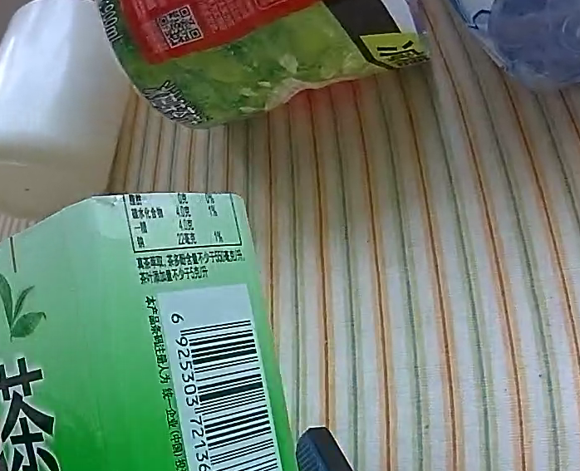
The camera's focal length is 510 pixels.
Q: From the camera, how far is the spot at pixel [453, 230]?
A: 0.149 m
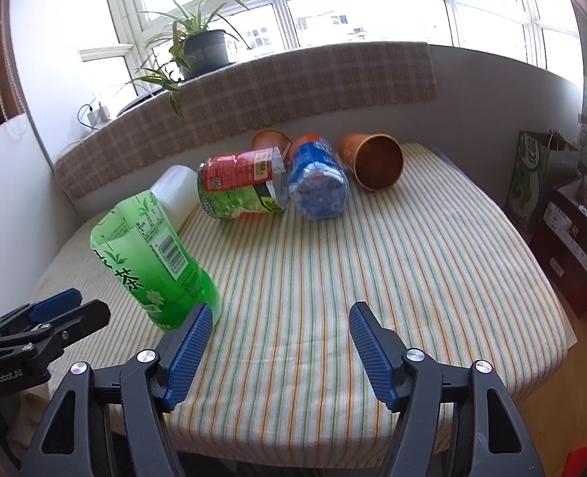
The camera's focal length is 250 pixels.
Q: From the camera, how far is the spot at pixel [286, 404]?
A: 0.141 m
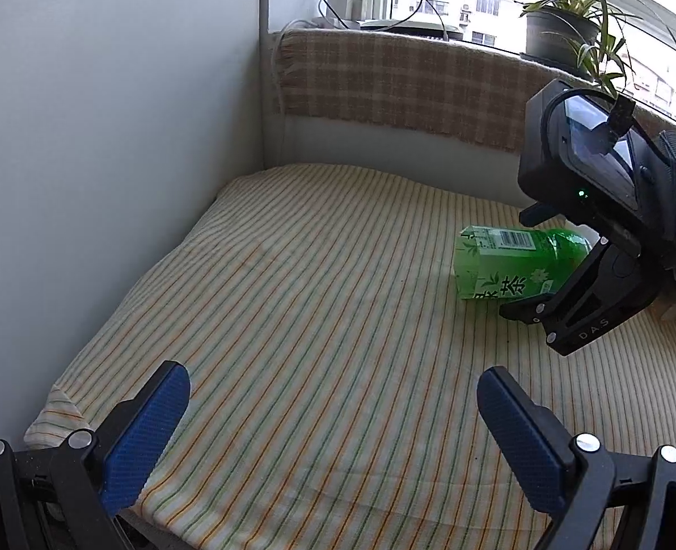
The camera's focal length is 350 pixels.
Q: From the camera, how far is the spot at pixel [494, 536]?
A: 0.131 m
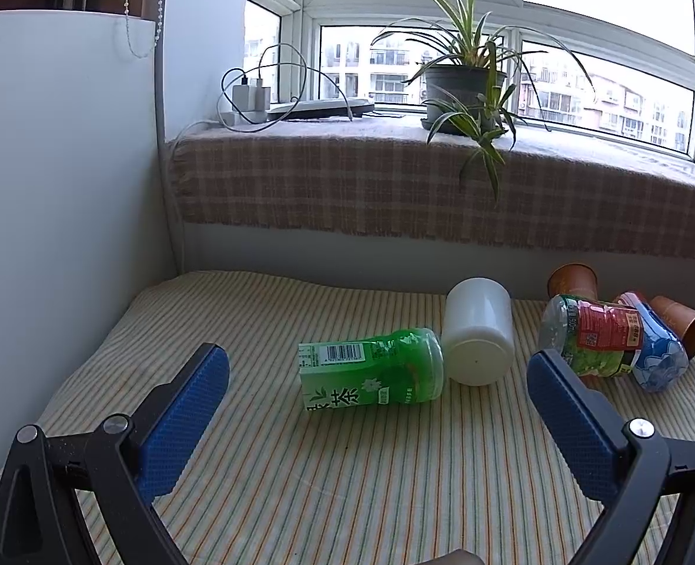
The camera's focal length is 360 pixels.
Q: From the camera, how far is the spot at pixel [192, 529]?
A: 0.192 m
